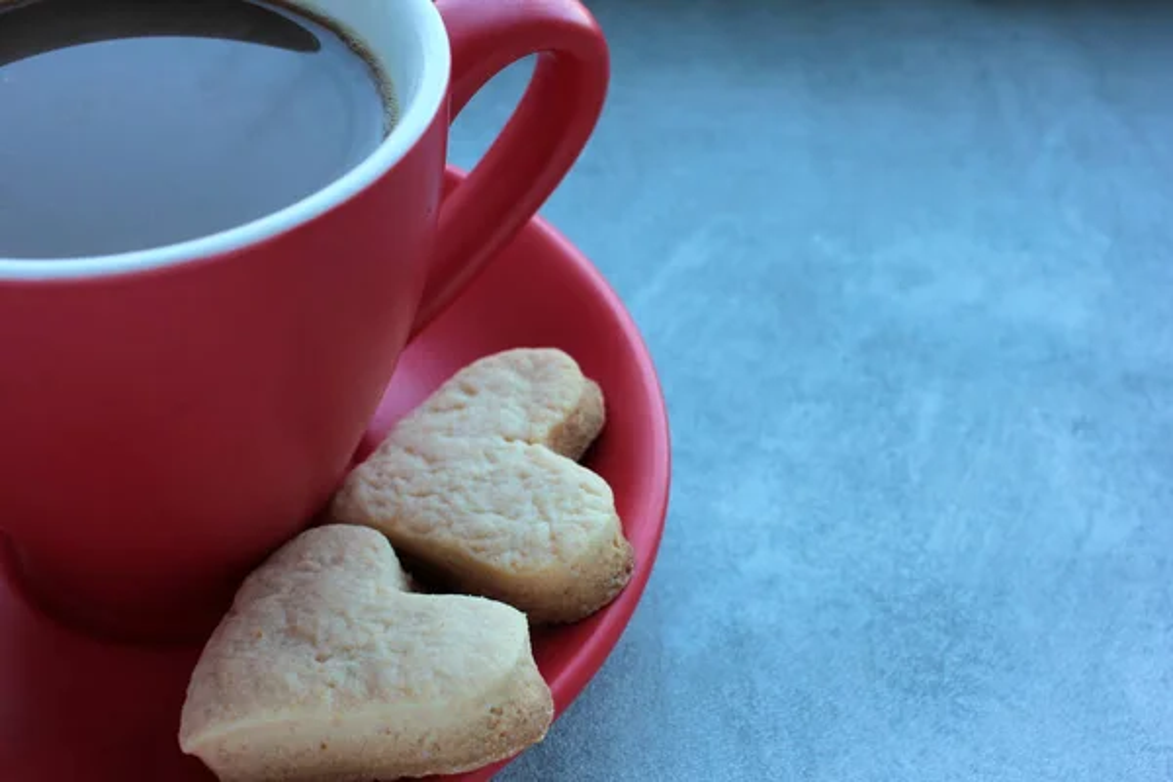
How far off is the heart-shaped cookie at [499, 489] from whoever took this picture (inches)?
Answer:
roughly 13.0 inches
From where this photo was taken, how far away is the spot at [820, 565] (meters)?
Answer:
roughly 0.393 meters
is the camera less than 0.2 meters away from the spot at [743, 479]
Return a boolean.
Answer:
false
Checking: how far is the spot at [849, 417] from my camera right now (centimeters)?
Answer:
roughly 42.9 centimeters
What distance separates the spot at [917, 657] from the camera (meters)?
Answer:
roughly 0.376 meters
